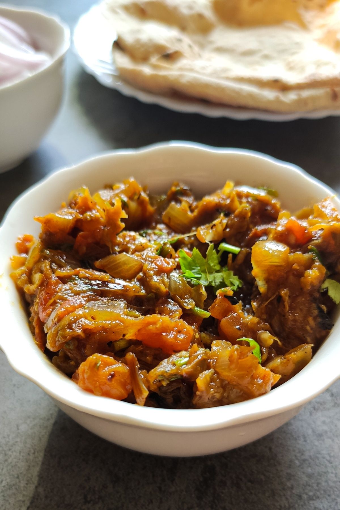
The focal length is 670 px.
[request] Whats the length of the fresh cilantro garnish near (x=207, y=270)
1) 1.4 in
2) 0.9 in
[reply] 2
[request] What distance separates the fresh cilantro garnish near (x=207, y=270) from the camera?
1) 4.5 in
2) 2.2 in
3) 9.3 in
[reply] 3
